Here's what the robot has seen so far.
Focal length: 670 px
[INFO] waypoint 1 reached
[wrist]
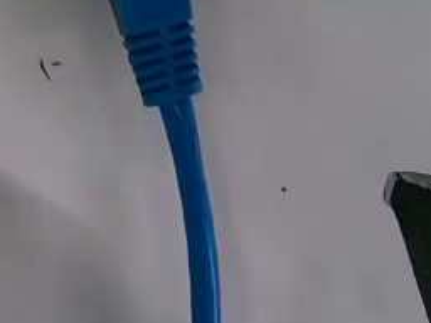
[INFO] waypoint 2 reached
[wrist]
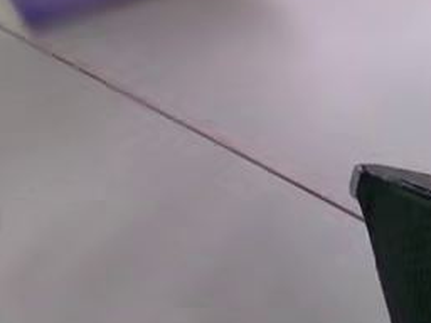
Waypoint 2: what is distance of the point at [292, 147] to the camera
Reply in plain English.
Maybe 20.8 cm.
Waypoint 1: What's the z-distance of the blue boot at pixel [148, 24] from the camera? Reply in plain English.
About 9.6 cm.
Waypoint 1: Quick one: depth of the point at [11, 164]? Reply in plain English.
Estimated at 10.4 cm.
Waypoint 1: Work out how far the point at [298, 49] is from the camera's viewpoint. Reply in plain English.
It's roughly 12.2 cm from the lens.
